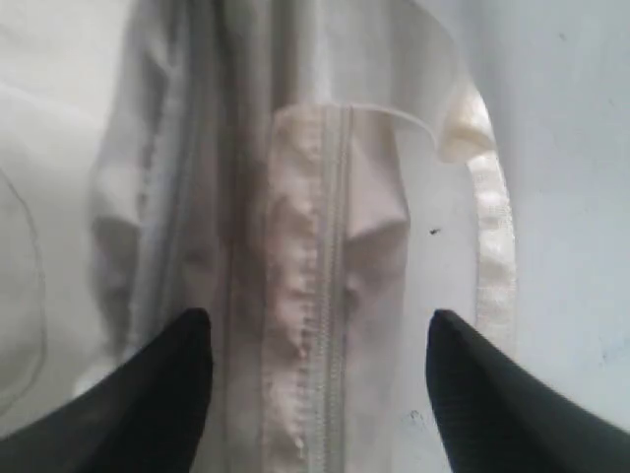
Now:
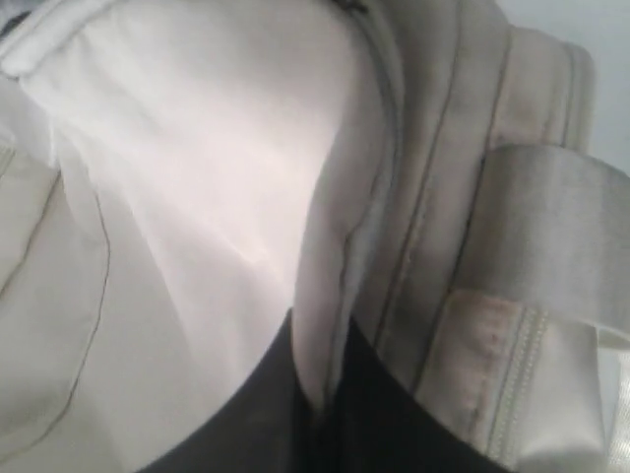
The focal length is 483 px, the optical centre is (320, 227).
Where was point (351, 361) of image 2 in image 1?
on the gripper
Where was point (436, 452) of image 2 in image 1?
on the gripper
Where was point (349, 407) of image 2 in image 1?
on the gripper
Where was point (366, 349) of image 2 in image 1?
on the gripper
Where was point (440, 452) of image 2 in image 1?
on the gripper
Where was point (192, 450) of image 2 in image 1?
on the gripper
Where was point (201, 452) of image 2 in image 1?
on the gripper
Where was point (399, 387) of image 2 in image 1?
on the gripper
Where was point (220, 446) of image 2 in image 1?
on the gripper
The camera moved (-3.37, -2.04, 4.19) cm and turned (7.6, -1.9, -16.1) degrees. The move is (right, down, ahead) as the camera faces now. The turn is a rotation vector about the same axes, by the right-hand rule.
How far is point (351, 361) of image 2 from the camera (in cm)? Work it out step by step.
Match in image 1: it moves with the camera, so can't triangulate
Depth by eye ~ 9.1 cm
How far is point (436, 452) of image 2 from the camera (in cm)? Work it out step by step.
Match in image 1: it moves with the camera, so can't triangulate
Depth by eye ~ 6.4 cm
